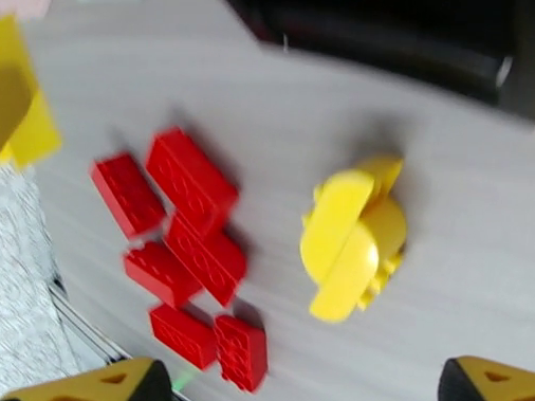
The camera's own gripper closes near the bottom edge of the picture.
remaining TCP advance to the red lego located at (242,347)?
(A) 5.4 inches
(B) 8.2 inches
(A)
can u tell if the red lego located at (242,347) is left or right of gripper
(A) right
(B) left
(B)
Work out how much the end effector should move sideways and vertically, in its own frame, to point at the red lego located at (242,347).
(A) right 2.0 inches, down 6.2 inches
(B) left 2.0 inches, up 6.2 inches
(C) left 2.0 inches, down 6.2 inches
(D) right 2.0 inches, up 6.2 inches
(C)
